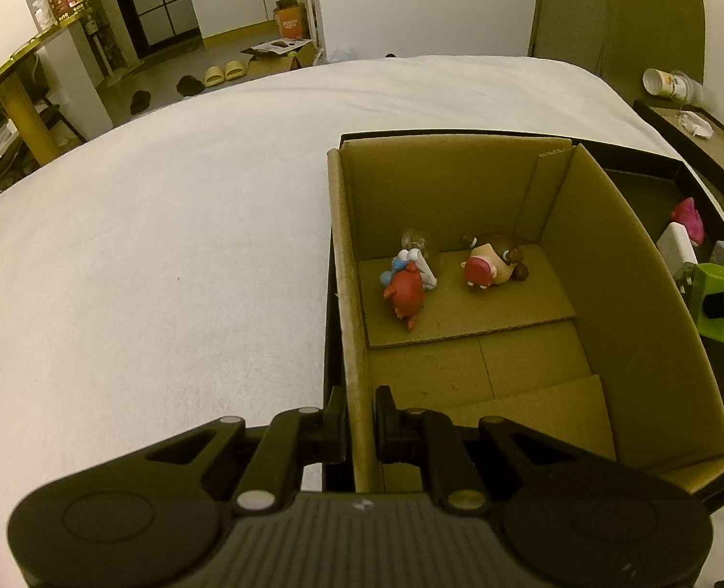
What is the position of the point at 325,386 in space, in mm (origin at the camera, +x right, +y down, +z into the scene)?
(-21, 55, 208)

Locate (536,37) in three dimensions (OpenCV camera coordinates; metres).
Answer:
(0.779, -1.163, 1.179)

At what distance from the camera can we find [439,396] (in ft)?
0.65

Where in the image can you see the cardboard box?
(604, 257)

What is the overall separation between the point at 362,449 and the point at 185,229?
284 millimetres

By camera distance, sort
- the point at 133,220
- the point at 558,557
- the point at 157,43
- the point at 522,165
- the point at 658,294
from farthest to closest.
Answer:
1. the point at 157,43
2. the point at 133,220
3. the point at 522,165
4. the point at 658,294
5. the point at 558,557

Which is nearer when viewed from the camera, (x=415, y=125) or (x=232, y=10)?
(x=415, y=125)

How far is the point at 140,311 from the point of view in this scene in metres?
0.26

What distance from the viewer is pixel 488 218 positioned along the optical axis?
230 mm

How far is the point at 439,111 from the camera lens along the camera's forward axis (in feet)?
1.26

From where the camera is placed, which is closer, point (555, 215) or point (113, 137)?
point (555, 215)

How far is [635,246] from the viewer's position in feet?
0.50

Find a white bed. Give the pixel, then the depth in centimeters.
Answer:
[150, 227], 31.4 centimeters

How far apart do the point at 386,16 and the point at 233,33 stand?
4.710 ft

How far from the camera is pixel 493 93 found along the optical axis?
41.0 cm

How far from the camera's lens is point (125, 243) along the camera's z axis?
12.08 inches

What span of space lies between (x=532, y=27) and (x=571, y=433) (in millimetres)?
1750

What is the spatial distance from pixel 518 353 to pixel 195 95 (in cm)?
187.7

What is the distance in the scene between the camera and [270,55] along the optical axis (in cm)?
117.7
